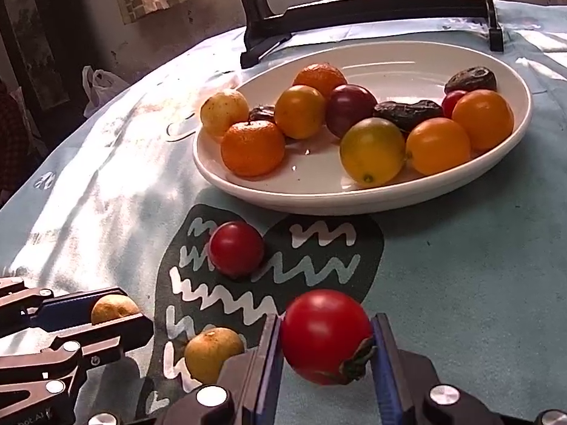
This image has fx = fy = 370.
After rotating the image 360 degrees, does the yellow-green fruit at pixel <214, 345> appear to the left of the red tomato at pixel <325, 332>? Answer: Yes
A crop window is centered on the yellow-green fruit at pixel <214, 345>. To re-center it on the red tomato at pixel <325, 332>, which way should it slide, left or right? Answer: Right
